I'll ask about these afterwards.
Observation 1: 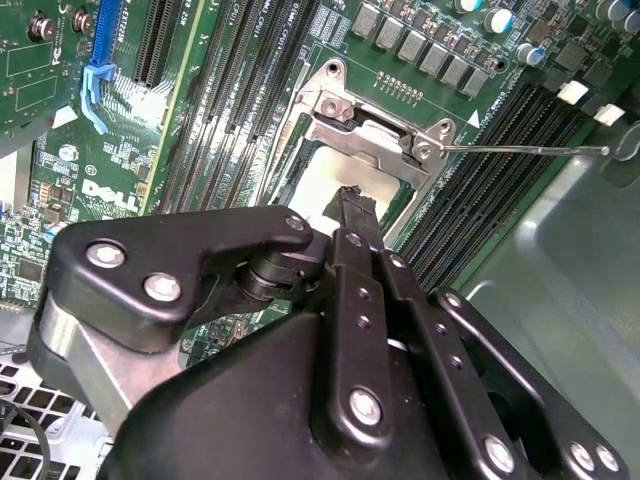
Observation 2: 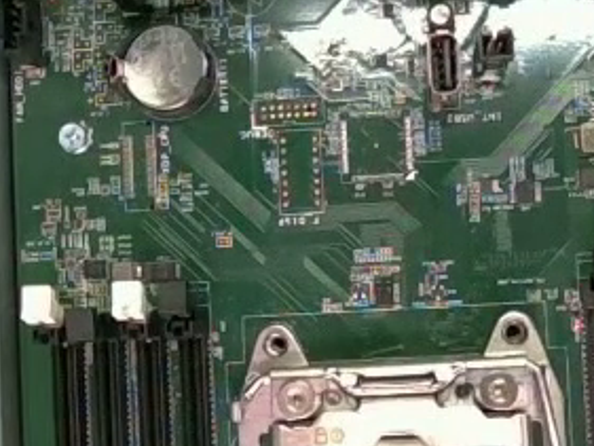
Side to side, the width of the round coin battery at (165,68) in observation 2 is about 22 mm.
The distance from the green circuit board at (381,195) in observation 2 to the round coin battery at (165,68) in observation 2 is 58 mm.
